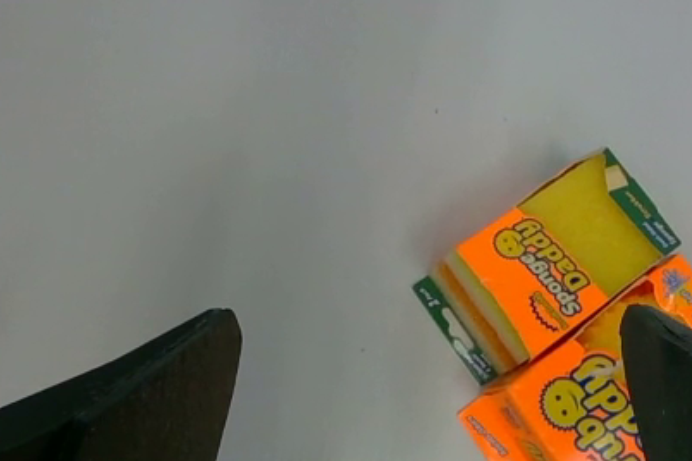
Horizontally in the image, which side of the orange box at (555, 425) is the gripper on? left
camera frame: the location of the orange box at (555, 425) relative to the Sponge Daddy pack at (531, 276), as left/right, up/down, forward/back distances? right: 1 centimetre, then down: 7 centimetres, then back: 1 centimetre
